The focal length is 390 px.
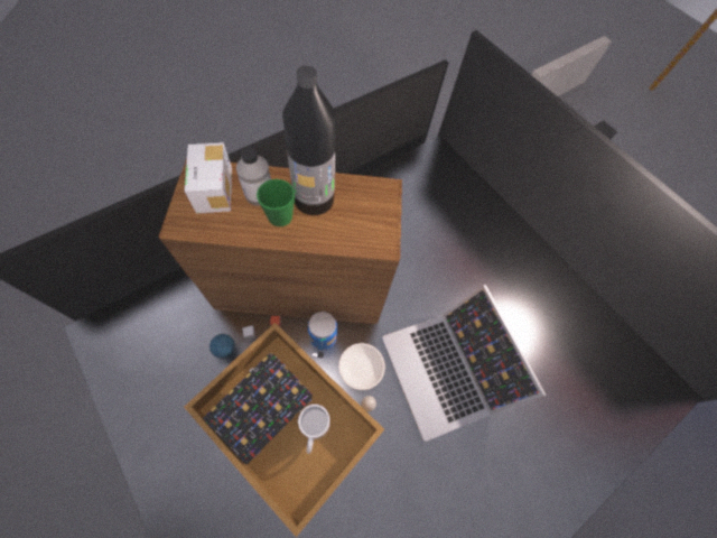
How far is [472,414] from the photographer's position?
3.481 feet

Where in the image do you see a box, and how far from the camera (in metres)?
[258, 408], 0.940 metres

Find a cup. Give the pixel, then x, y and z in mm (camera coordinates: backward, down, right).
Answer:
[277, 198], at (-815, -146, -169)

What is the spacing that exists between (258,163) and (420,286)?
0.67 meters

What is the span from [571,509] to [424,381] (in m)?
0.47

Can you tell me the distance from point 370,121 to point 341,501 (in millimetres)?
1136

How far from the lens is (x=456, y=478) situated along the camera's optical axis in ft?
3.28

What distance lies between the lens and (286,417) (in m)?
0.94

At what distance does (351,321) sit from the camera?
3.806 feet

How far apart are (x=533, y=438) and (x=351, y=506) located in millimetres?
516

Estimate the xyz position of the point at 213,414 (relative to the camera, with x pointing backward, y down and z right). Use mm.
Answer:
(-931, 346, -346)

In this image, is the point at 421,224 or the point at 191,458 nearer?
the point at 191,458

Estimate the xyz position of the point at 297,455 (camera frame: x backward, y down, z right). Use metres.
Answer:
(-0.996, 0.476, -0.156)

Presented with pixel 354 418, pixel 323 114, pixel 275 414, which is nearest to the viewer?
pixel 323 114

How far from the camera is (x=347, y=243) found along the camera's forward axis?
0.81 m

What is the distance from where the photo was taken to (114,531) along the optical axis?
5.125 feet

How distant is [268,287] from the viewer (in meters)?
0.97

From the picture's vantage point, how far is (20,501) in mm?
1586

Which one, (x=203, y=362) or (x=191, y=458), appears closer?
(x=191, y=458)

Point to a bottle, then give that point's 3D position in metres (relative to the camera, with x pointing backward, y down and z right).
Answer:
(252, 174), at (-0.755, -0.183, -0.205)
